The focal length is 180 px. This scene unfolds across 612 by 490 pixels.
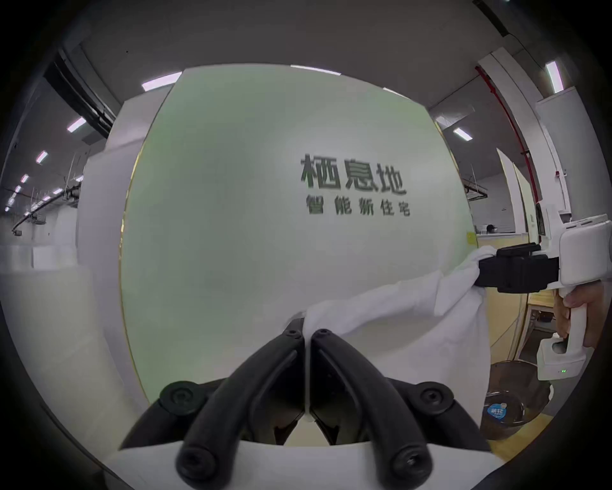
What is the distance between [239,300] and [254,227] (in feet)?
0.423

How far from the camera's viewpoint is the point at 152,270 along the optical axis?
0.784ft

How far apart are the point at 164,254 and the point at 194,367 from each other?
0.204 meters

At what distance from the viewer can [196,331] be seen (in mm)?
247

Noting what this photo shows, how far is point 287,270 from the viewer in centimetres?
31.8

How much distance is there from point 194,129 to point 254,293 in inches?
14.89

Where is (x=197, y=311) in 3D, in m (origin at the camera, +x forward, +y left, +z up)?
(0.256, 0.181, -0.110)

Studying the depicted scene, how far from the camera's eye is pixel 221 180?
1.007 feet

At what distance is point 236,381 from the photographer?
52mm

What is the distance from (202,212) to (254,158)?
15.0 centimetres

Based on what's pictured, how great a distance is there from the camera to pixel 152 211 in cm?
25.3

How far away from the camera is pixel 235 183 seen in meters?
0.314

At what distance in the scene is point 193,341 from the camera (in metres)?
0.240

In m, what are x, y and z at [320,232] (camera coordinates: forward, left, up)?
(0.348, -0.027, 0.025)

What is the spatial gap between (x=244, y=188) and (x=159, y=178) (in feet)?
0.594

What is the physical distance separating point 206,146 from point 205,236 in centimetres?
19.6

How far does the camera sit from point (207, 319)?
25.9 cm

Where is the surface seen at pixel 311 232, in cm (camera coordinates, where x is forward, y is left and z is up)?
(34.3, -0.9, 2.5)
